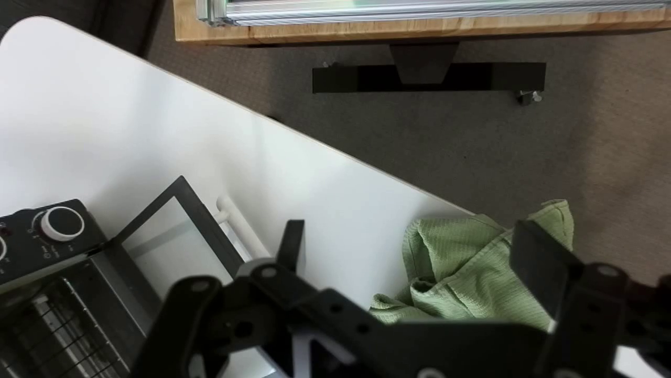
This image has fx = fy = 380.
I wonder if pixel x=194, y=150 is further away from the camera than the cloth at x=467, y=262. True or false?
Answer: true
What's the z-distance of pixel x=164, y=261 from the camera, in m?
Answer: 0.520 metres
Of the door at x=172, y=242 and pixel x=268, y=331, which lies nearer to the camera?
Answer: pixel x=268, y=331
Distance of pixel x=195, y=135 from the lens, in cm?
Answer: 49.7 centimetres
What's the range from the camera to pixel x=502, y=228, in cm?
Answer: 40.5 centimetres
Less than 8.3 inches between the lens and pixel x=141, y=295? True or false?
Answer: false
